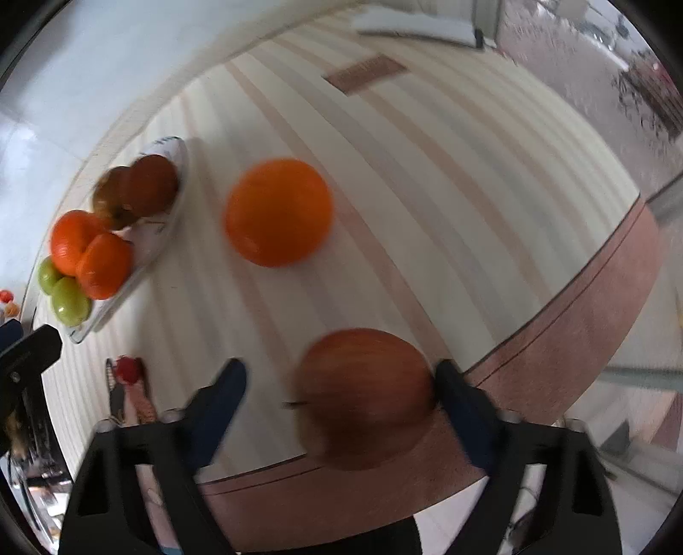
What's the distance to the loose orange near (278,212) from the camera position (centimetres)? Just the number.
12.5

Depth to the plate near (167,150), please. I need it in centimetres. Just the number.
20.1

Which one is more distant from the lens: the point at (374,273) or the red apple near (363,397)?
point at (374,273)

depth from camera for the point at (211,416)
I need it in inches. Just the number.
3.0

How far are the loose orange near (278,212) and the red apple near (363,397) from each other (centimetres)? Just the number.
9.3

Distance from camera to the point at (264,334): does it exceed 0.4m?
No

